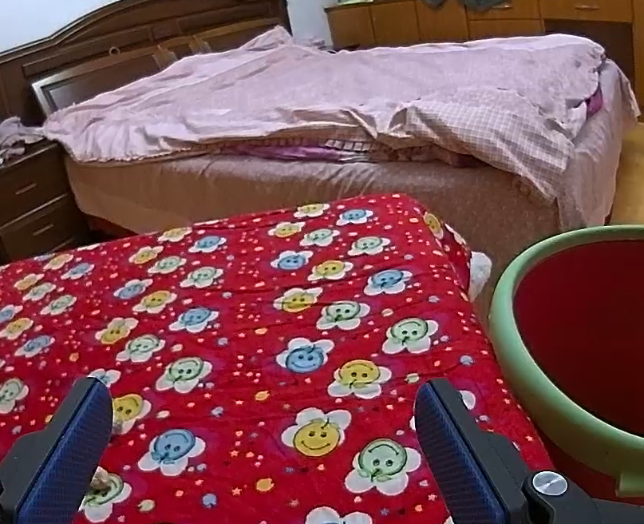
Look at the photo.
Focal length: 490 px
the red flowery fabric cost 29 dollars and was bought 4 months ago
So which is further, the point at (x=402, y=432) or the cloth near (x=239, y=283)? the cloth near (x=239, y=283)
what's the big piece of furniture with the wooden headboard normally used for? sleeping on
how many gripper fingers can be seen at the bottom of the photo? two
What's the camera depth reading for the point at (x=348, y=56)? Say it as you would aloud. two hundred forty centimetres
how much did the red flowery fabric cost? it cost 29 dollars.
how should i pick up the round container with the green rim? grip it by the rim
